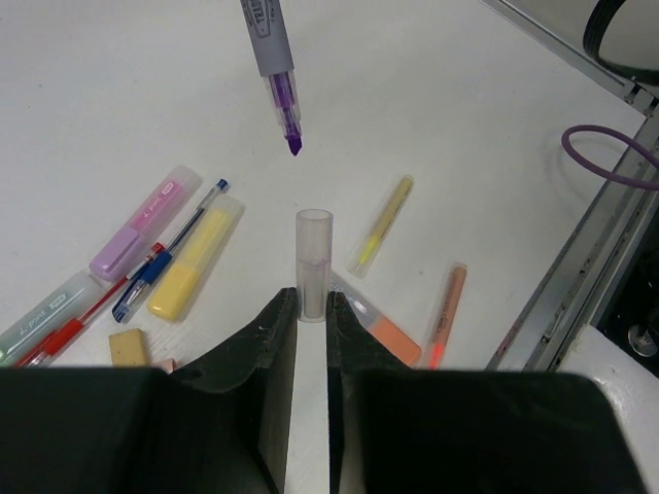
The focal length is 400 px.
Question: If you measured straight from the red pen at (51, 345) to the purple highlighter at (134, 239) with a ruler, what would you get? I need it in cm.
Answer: around 9.6 cm

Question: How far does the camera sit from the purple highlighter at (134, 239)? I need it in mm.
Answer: around 321 mm

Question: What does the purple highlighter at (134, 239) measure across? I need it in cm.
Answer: around 2.5 cm

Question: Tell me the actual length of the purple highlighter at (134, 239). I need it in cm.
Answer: around 11.9 cm

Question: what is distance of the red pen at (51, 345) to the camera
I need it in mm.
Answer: around 289 mm

